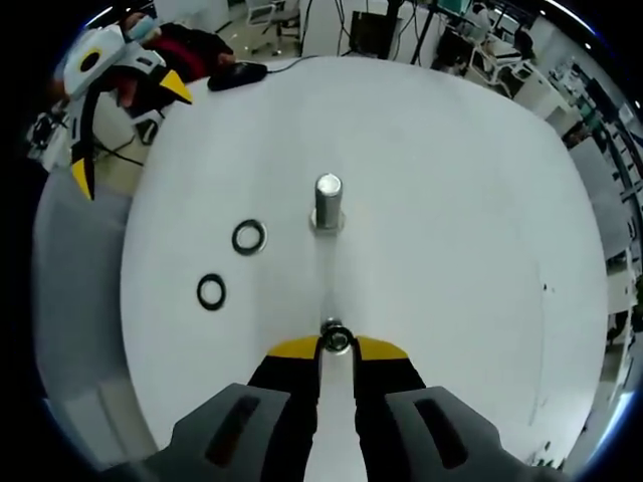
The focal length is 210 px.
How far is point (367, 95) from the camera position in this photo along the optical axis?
253mm

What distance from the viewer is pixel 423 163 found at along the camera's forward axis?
222mm

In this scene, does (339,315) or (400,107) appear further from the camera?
(400,107)

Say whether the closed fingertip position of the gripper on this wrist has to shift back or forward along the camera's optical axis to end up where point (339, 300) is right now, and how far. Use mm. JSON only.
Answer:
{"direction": "forward", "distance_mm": 52}

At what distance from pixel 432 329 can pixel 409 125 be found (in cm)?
25.1

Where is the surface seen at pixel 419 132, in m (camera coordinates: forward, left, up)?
(0.237, -0.120, 0.151)

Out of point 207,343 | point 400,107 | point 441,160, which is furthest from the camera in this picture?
point 400,107

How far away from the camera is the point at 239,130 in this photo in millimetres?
228

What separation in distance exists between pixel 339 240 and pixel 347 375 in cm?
12.1

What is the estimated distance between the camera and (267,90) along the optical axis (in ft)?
0.829

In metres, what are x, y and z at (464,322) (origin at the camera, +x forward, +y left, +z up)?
(0.173, -0.136, -0.078)

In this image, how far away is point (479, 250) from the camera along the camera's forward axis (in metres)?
0.194

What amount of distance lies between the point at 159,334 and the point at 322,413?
18.3 cm

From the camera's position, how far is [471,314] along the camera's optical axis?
175 mm

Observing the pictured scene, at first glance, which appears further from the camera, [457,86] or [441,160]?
[457,86]

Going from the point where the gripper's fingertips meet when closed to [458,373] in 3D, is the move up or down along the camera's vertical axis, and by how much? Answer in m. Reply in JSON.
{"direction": "down", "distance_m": 0.069}

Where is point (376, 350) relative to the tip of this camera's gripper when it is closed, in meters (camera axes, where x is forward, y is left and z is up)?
(-0.036, -0.018, 0.012)

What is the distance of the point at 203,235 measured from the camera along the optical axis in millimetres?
189

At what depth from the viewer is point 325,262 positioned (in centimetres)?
18.6

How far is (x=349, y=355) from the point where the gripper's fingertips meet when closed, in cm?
5.2

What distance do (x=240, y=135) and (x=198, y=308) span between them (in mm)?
206

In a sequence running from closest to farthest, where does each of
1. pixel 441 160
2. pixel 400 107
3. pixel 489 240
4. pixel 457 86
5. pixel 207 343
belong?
pixel 207 343
pixel 489 240
pixel 441 160
pixel 400 107
pixel 457 86

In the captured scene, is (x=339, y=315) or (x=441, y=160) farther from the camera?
(x=441, y=160)

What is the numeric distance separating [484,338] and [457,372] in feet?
0.155

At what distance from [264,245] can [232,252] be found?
3.2cm

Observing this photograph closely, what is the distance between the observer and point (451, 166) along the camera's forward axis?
224 millimetres

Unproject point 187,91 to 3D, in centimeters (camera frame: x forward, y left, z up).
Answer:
(13.6, 14.2, 15.4)
